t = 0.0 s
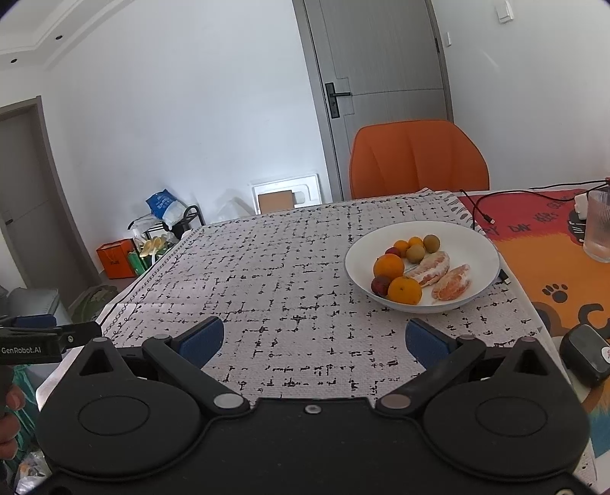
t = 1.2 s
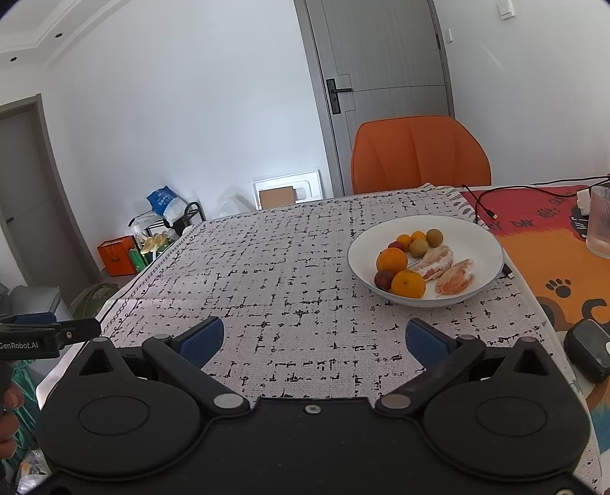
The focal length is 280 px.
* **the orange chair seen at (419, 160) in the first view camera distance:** 87.1 centimetres
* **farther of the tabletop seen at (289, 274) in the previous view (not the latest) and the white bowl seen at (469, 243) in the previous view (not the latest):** The tabletop
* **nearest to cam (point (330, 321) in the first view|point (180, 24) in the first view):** Point (330, 321) in the first view
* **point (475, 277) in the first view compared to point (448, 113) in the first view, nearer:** Point (475, 277) in the first view
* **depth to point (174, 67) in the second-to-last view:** 152.9 centimetres
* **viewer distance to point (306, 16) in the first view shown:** 133.1 centimetres
